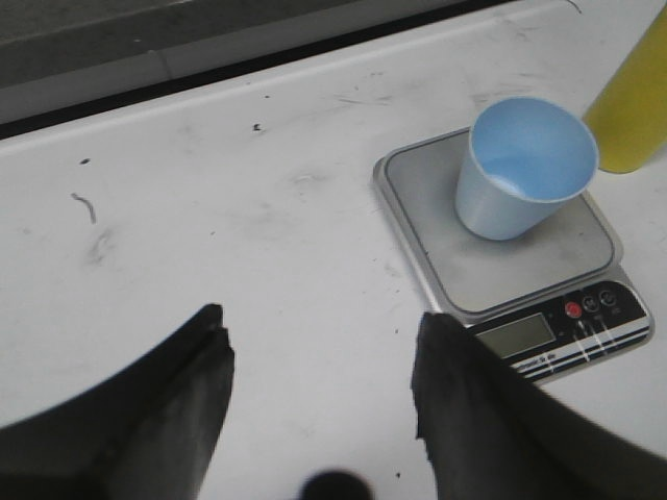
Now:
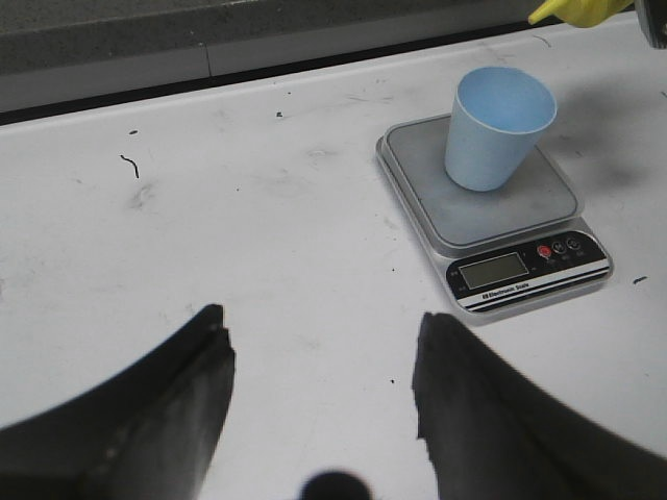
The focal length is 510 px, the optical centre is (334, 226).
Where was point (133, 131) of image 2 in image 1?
[85, 160]
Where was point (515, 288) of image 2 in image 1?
[539, 360]
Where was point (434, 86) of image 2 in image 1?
[440, 78]
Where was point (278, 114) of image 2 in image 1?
[256, 126]
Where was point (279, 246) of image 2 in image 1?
[262, 308]
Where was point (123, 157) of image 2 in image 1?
[75, 196]
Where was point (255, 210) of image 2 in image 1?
[233, 262]
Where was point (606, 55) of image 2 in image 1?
[647, 23]
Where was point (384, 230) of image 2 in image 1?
[383, 281]
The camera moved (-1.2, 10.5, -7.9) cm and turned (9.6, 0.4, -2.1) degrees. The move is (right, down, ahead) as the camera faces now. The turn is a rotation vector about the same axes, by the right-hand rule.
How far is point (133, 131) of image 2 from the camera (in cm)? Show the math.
Match in image 1: (85, 160)
Lens distortion: small
With the camera's turn undone = (85, 160) rotated by (-9.6, -0.4, 2.1) degrees = (84, 237)
Parallax in y = 237 - 131 = 106 px
Pixels from centre = 237 - 226 = 11 px
Depth = (focal length * move down - pixels from centre * move ahead) / parallax = (510 * 10.5 - 11 * (-7.9)) / 106 = (5355 - (-86.9)) / 106 = 5441.9 / 106 = 51.3 cm
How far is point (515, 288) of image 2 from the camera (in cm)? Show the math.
Match in image 1: (539, 360)
Lens distortion: small
With the camera's turn undone = (539, 360) rotated by (-9.6, -0.4, 2.1) degrees = (541, 464)
Parallax in y = 464 - 288 = 176 px
Pixels from centre = 464 - 226 = 238 px
Depth = (focal length * move down - pixels from centre * move ahead) / parallax = (510 * 10.5 - 238 * (-7.9)) / 176 = (5355 - (-1880.2)) / 176 = 7235.2 / 176 = 41.1 cm
